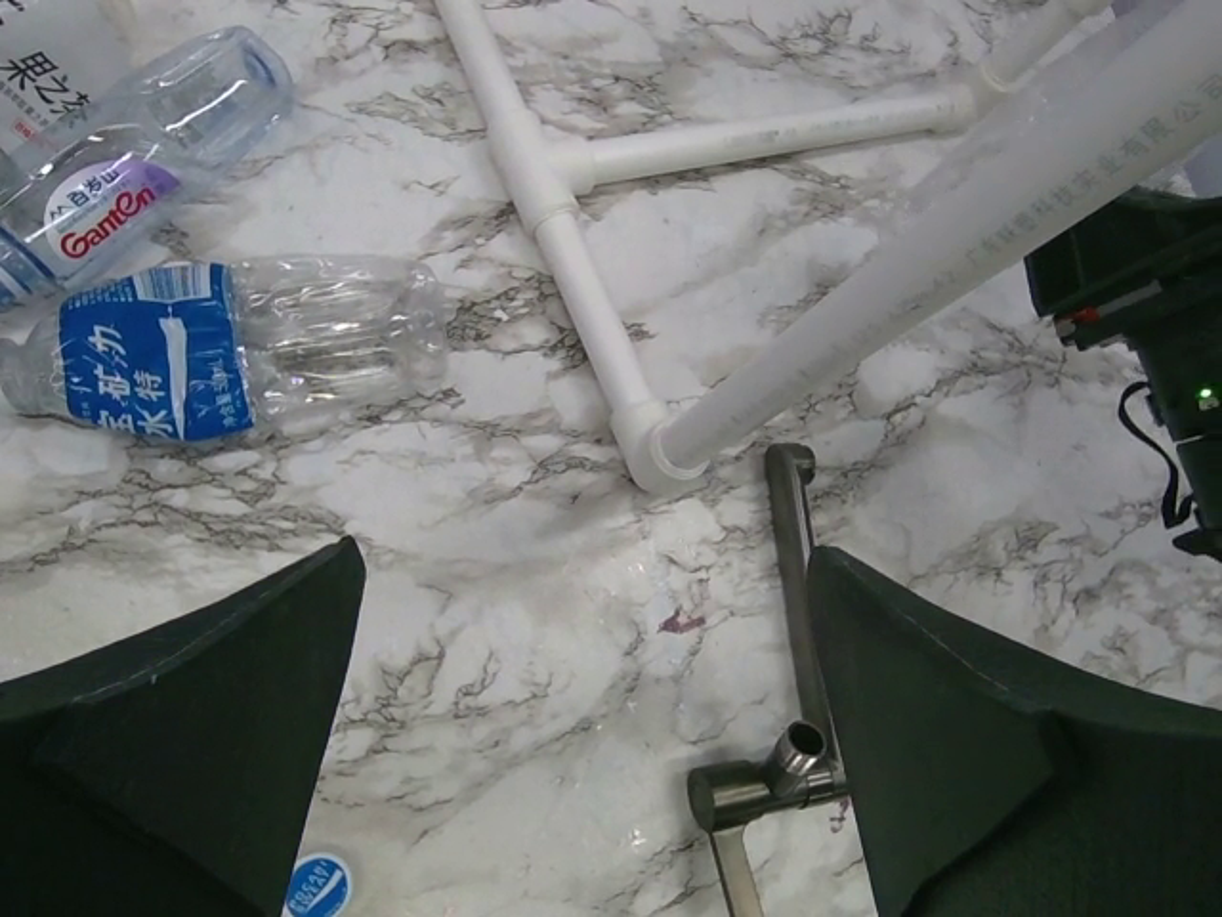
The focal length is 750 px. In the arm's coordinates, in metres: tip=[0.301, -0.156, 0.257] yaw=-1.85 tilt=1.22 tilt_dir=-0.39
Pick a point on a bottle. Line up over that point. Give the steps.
Bottle: at (193, 352)
Spot straight below the gripper: (457, 658)
Gap right in the picture ≈ -0.130 m
Gap up in the picture ≈ 0.128 m
Picture right, in the arm's axes = (cos(yaw), sin(yaw)) = (cos(-1.85), sin(-1.85)) = (-0.276, -0.961)
Picture up, in the arm's axes = (-sin(yaw), cos(yaw)) = (0.961, -0.276)
Move = gap right × picture right + gap up × picture up = -0.130 × (-0.276, -0.961) + 0.128 × (0.961, -0.276) = (0.159, 0.090) m
Goal = tip + move = (0.301, -0.156) + (0.159, 0.090) = (0.460, -0.066) m
Distance to move = √(0.159² + 0.090²) = 0.183 m
Lined up already (within 0.02 m)? 0.183 ≥ 0.02, so no
